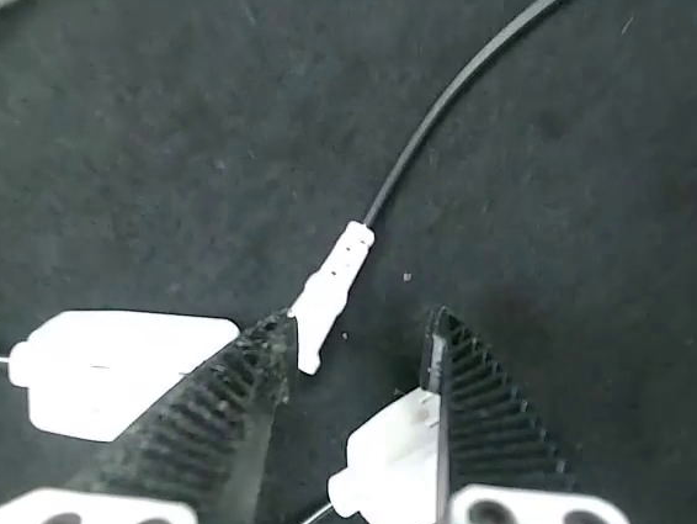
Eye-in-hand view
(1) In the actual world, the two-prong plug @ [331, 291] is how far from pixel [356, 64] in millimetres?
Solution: 60 mm
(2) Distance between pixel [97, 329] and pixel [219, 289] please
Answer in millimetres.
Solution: 33 mm
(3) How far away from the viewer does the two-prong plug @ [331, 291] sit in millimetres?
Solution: 150 mm
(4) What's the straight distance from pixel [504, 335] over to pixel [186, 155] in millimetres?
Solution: 102 mm
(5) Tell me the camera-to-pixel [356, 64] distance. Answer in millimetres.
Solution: 146 mm
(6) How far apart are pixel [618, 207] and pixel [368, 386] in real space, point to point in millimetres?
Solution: 86 mm
